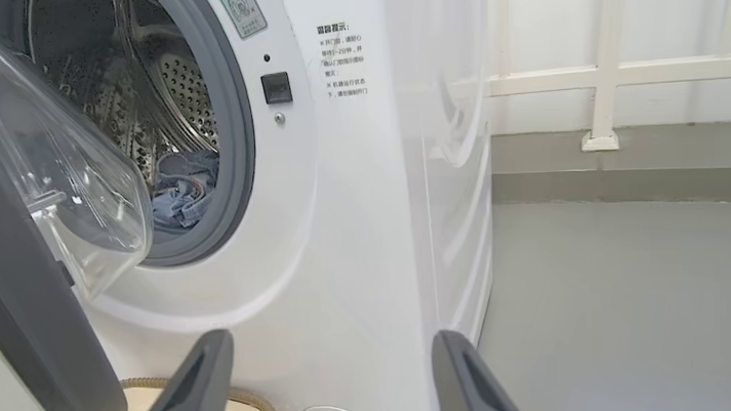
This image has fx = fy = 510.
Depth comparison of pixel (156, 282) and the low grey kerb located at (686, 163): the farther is the low grey kerb located at (686, 163).
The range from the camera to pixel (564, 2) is 102 cm.
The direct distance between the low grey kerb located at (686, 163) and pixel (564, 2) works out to 37 cm.
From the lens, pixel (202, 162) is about 56 cm away.
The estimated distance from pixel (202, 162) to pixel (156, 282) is 15 cm.
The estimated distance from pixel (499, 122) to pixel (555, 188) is 21 cm.
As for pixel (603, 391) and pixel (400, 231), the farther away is pixel (603, 391).
